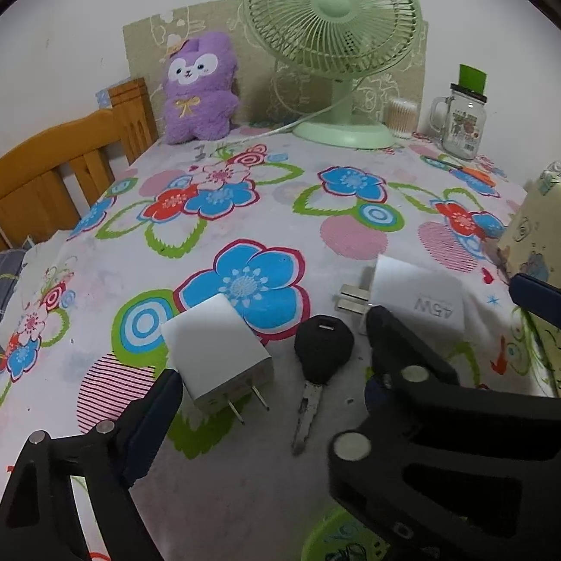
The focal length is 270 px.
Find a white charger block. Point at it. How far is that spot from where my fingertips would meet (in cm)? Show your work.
Where the fingertips would meet: at (271, 370), depth: about 13.1 cm
White charger block: at (217, 355), depth: about 11.2 cm
Ahead = object depth - fingertip depth = 11.2 - 13.1 = -1.9 cm
Right of the fingertips: about -2.3 cm
Down from the fingertips: about -1.1 cm
Total distance = sqrt(ahead^2 + right^2 + down^2) = sqrt((-1.9)^2 + (-2.3)^2 + (-1.1)^2) = 3.2 cm
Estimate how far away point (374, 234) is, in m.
0.194
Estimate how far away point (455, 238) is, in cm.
19.2
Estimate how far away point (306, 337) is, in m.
0.138
